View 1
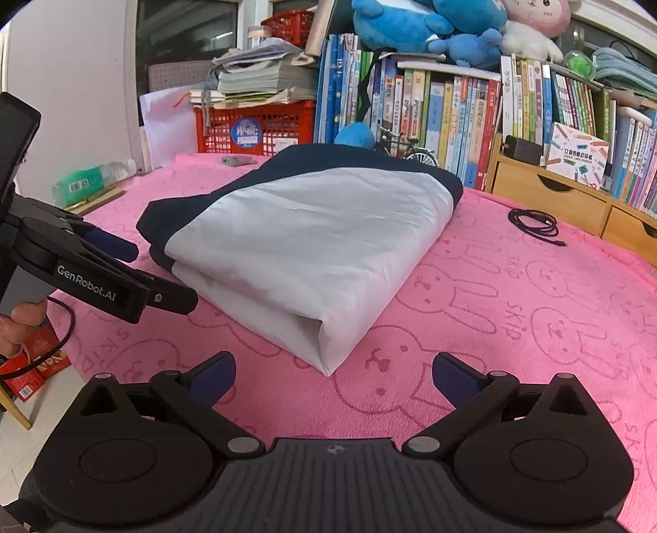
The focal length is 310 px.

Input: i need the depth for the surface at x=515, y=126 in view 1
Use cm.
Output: The depth is 45.5cm.
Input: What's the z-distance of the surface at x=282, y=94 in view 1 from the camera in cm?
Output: Roughly 47.8cm from the viewpoint.
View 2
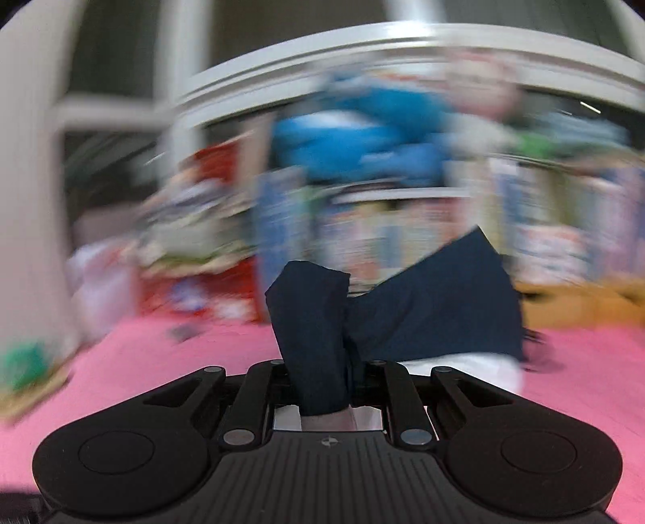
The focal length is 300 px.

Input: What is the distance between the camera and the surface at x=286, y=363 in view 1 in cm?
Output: About 19.6cm from the camera.
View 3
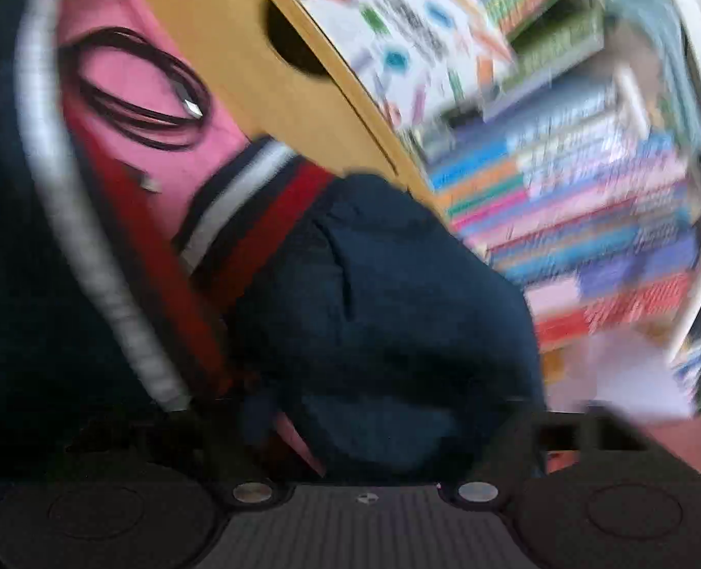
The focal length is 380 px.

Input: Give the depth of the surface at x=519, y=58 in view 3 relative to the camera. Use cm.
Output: The depth is 19.2cm.
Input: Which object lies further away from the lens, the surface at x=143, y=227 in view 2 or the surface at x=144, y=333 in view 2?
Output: The surface at x=143, y=227 in view 2 is further.
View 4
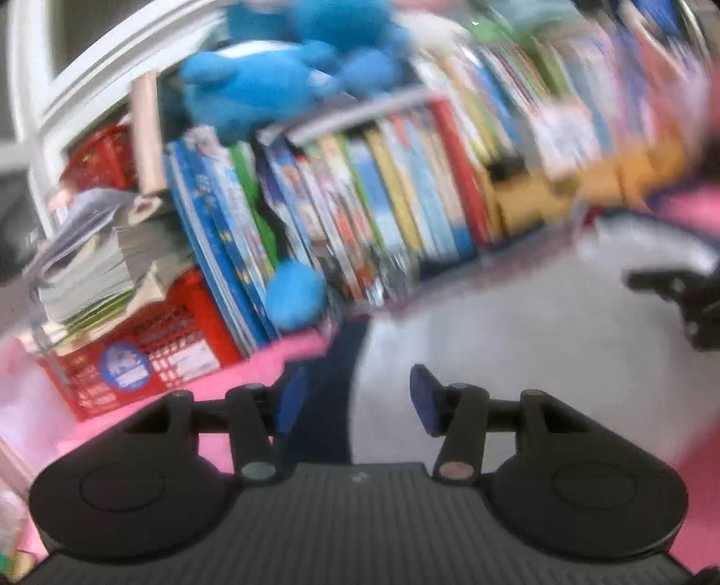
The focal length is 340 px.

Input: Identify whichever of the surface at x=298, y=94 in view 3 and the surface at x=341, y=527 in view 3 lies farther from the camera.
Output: The farther one is the surface at x=298, y=94 in view 3.
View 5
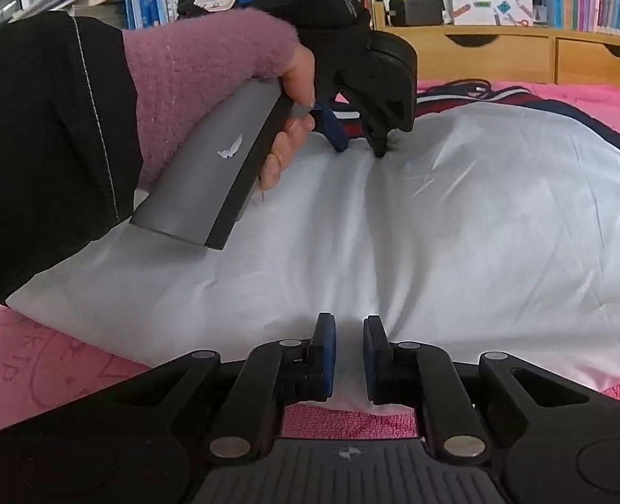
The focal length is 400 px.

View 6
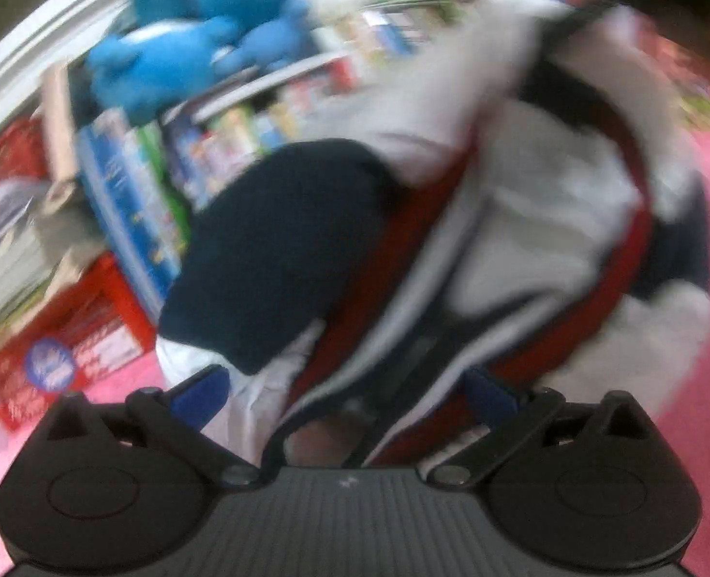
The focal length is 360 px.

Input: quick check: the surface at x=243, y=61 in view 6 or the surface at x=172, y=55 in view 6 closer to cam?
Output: That's the surface at x=172, y=55 in view 6.
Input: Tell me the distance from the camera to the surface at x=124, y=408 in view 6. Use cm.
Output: The surface at x=124, y=408 in view 6 sits about 8.1cm away.
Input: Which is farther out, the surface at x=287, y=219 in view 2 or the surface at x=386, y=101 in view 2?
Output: Looks like the surface at x=287, y=219 in view 2.
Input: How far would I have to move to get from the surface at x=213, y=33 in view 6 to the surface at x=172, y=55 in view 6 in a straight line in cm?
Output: Close to 6.0cm.
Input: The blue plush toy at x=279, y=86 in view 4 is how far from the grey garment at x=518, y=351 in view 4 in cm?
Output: Just about 36.8cm.
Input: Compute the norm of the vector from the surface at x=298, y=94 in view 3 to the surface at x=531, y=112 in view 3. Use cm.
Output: It's about 15.7cm.
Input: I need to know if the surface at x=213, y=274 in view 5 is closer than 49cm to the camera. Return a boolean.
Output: true
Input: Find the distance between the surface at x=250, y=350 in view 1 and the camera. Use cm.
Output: Roughly 20.4cm from the viewpoint.
